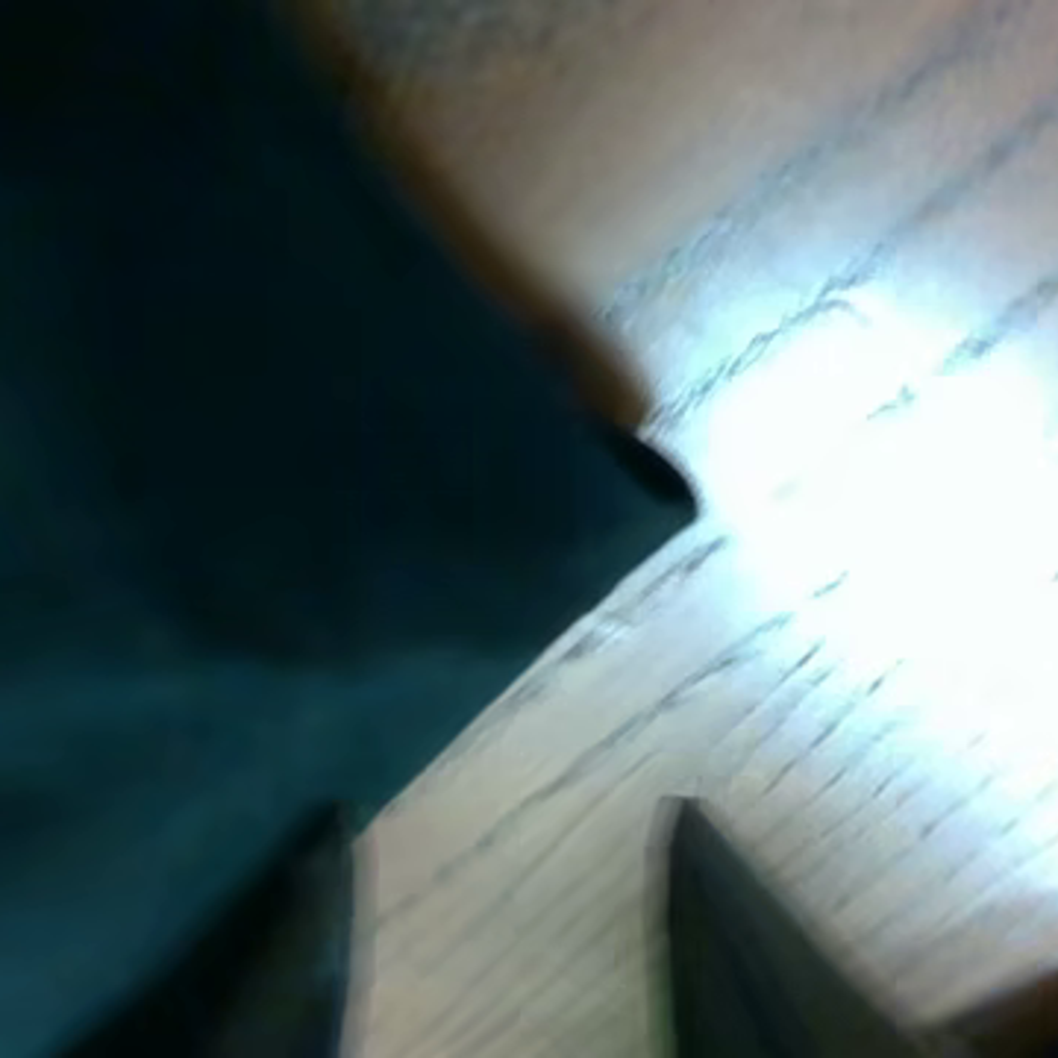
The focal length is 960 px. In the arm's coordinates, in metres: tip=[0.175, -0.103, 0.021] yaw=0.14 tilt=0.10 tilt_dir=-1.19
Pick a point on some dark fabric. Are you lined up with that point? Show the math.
Dark fabric: at (104, 498)
Spot straight below the gripper: (505, 641)
Offset right in the image: about -0.048 m
Offset up in the image: about 0.022 m
Image right, in the arm's axes = (cos(yaw), sin(yaw)) = (cos(0.14), sin(0.14)) = (0.990, 0.140)
Image up, in the arm's axes = (-sin(yaw), cos(yaw)) = (-0.140, 0.990)
Move = offset right * image right + offset up * image up = -0.048 * (0.990, 0.140) + 0.022 * (-0.140, 0.990) = (-0.051, 0.015) m
Target = tip + move = (0.175, -0.103) + (-0.051, 0.015) = (0.124, -0.088) m
Distance to move = sqrt((-0.051)^2 + 0.015^2) = 0.053 m
Lined up (within 0.02 m)? 0.053 >= 0.02, so no
